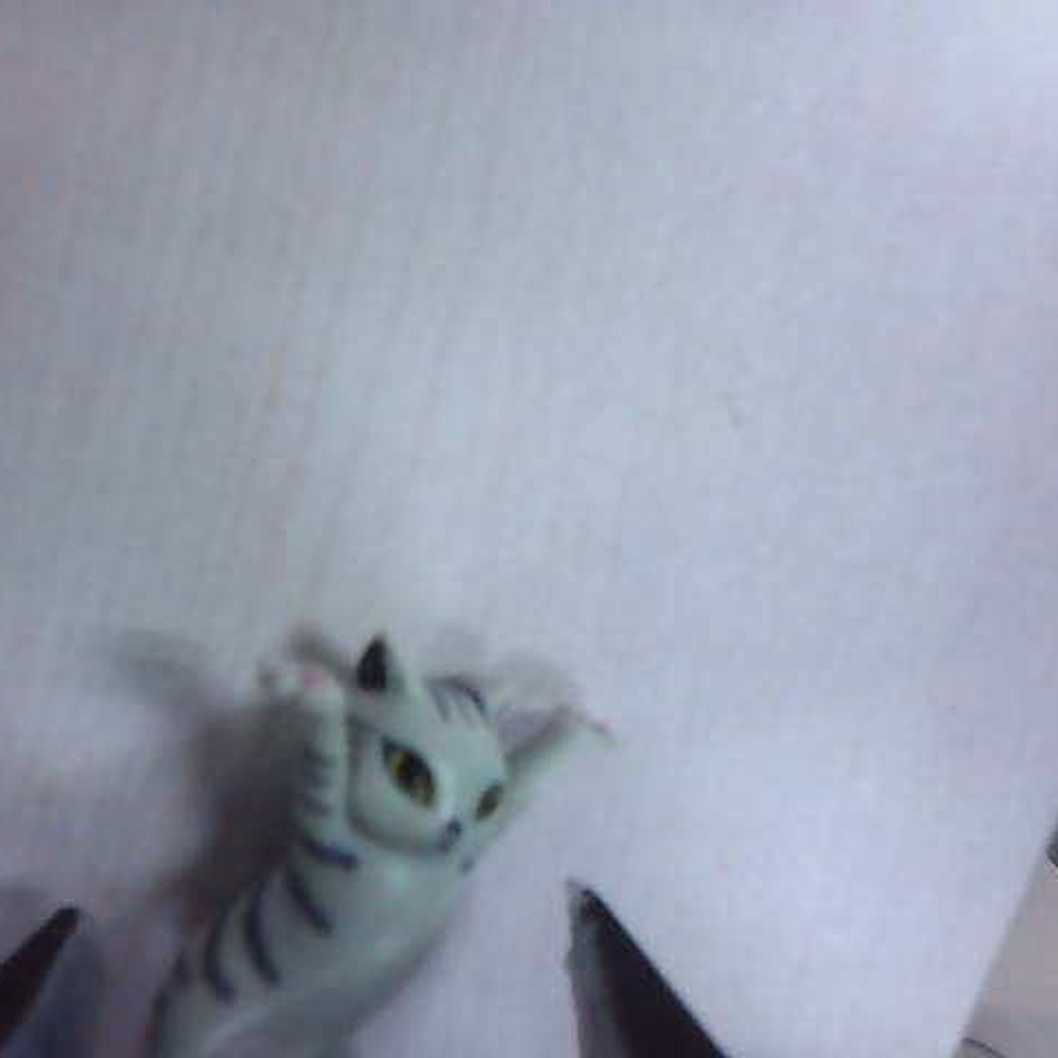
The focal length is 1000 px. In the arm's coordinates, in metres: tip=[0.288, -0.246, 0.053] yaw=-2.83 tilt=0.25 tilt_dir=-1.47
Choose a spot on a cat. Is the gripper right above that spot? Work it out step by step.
Cat: at (364, 851)
Spot straight below the gripper: (331, 920)
Offset right in the picture ≈ 0.003 m
Offset up in the picture ≈ 0.007 m
Picture right, in the arm's axes = (cos(yaw), sin(yaw)) = (cos(-2.83), sin(-2.83)) = (-0.952, -0.307)
Picture up, in the arm's axes = (-sin(yaw), cos(yaw)) = (0.307, -0.952)
Move = offset right × picture right + offset up × picture up = 0.003 × (-0.952, -0.307) + 0.007 × (0.307, -0.952) = (-0.001, -0.008) m
Target = tip + move = (0.288, -0.246) + (-0.001, -0.008) = (0.287, -0.254) m
Length of the move = √((-0.001)² + (-0.008)²) = 0.008 m
Lined up (within 0.02 m)? 0.008 < 0.02, so yes
